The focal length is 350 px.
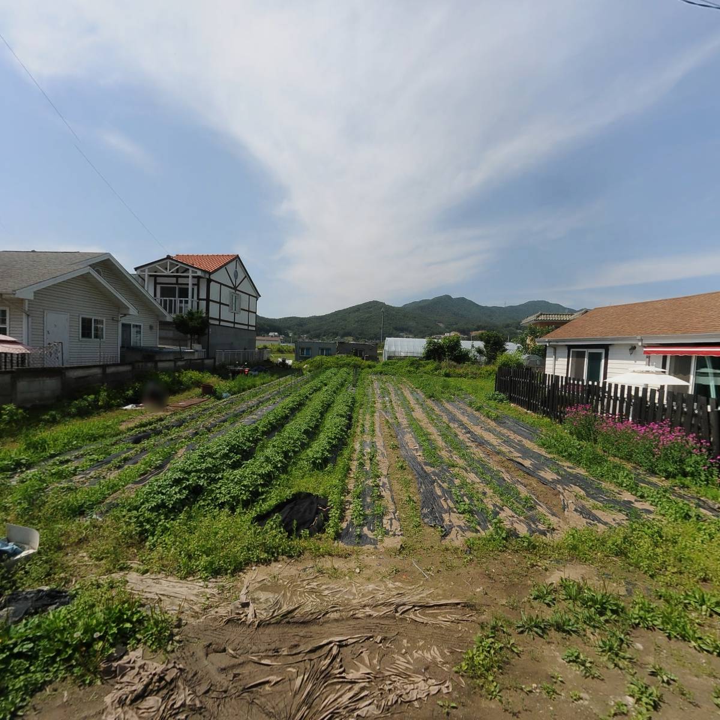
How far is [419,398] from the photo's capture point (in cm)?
1766

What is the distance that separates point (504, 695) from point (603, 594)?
62.8 inches

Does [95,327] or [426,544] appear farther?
[95,327]

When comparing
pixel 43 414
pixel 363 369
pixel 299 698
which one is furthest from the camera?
pixel 363 369

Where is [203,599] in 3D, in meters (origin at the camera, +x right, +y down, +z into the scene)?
(-1.51, 2.32, 3.35)

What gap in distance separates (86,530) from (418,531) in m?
4.39

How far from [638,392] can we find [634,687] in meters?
7.97

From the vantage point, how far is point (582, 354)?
14.6 metres

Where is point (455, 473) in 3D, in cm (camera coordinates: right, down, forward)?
(194, 231, 702)

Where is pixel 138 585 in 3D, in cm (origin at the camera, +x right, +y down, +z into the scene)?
(-226, 230, 352)

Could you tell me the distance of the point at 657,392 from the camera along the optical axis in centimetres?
1052

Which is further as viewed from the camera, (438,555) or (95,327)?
(95,327)

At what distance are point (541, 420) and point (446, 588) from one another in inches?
386

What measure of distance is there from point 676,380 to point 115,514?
38.7 feet

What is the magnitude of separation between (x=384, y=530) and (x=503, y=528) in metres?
1.63

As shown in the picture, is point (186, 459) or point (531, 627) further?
point (186, 459)

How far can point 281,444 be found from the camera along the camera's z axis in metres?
7.77

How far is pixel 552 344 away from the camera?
1645 centimetres

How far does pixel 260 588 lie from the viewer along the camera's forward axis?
3.55m

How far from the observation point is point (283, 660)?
269 centimetres

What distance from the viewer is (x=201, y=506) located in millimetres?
5168

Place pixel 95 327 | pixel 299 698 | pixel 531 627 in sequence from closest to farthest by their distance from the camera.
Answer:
pixel 299 698 < pixel 531 627 < pixel 95 327

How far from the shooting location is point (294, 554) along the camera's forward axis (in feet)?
13.8
